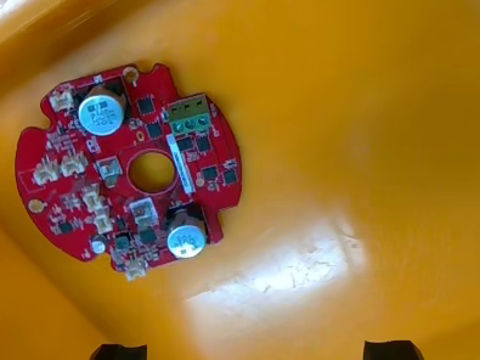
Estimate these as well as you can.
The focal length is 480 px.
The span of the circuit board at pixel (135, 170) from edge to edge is 3.5 inches.
